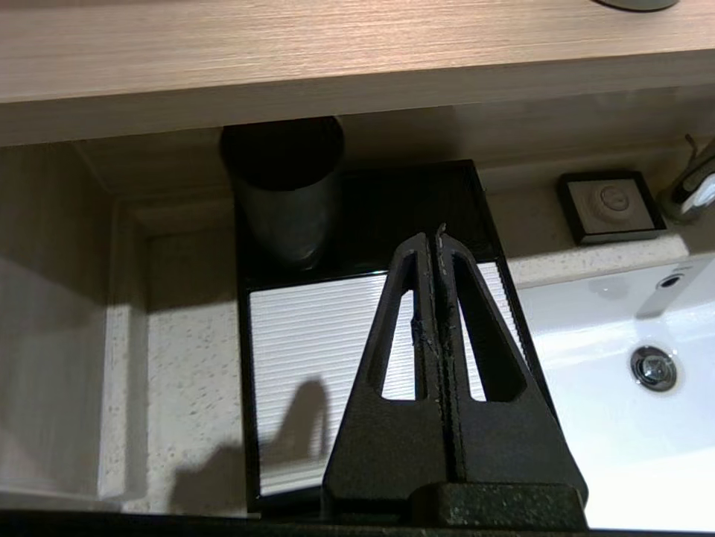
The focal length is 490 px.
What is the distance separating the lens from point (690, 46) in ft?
0.63

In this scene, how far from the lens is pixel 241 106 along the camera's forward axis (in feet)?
0.58

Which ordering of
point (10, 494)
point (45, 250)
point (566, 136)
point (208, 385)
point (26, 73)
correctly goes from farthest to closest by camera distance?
1. point (566, 136)
2. point (208, 385)
3. point (45, 250)
4. point (10, 494)
5. point (26, 73)

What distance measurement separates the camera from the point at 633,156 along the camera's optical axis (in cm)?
51.0

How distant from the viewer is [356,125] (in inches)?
16.54

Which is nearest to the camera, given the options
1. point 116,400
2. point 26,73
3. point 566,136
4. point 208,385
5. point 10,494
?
point 26,73

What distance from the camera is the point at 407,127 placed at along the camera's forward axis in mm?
431

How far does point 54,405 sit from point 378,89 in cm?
25.4

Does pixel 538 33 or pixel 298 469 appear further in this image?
pixel 298 469

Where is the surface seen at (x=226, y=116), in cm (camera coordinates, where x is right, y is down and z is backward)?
(-4.7, -5.5, -18.1)

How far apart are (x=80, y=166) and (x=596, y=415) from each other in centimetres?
57.1

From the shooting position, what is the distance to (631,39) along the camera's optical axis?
0.637 ft

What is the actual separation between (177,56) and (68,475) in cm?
25.0

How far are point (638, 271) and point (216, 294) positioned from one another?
430mm

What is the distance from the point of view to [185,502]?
370 mm

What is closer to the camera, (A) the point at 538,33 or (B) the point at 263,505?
(A) the point at 538,33

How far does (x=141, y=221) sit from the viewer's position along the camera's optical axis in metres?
0.46

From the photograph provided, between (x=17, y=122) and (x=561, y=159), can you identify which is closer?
(x=17, y=122)

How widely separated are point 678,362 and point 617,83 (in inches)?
20.35

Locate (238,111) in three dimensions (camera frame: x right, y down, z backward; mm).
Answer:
(-43, -57, -180)

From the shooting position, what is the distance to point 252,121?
0.18m

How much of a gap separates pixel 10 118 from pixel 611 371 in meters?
0.61

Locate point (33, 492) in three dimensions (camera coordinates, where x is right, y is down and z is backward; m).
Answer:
(-0.165, 0.115, -0.256)
